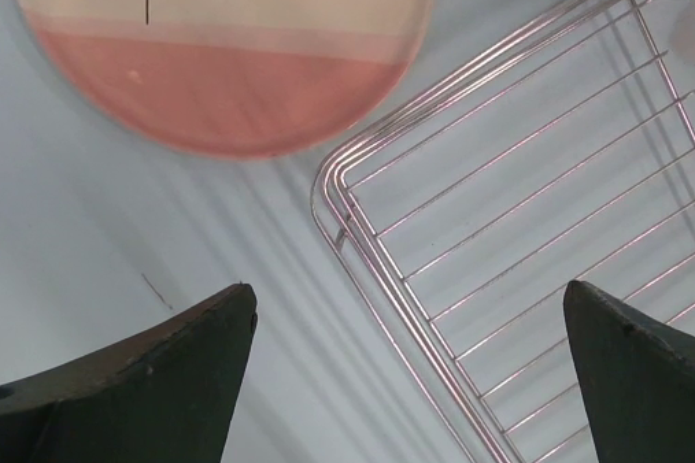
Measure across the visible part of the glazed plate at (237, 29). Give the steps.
Actual size ≈ 20.0 cm
Edges: (32, 28), (424, 28)
Size in pixels = 424 - 32 = 392 px
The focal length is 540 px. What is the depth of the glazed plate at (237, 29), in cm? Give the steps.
Depth = focal length × actual size / size in pixels = 540 × 20.0 / 392 = 27.6 cm
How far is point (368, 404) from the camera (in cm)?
33.7
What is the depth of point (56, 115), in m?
0.28
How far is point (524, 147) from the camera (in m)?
0.33
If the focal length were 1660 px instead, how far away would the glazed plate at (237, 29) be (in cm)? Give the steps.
Depth = focal length × actual size / size in pixels = 1660 × 20.0 / 392 = 84.7 cm
